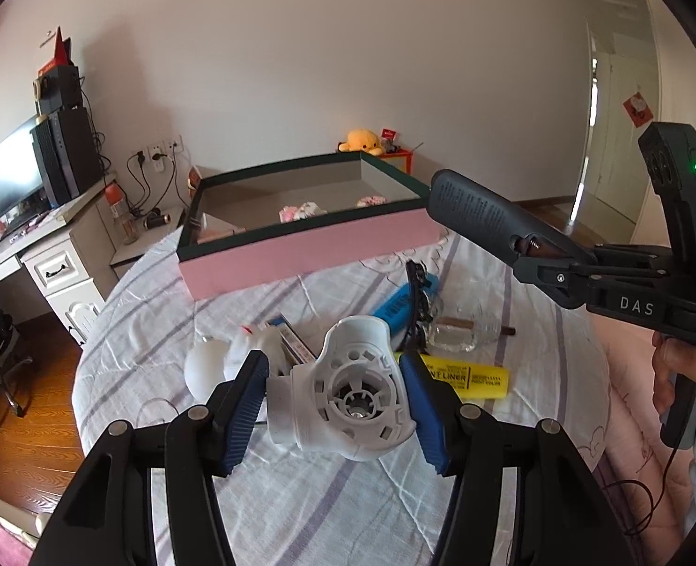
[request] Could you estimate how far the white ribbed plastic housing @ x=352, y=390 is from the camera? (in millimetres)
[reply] 112 mm
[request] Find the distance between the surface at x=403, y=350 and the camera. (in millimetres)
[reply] 202 mm
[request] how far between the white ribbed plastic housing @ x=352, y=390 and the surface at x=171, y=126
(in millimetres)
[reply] 1398 mm
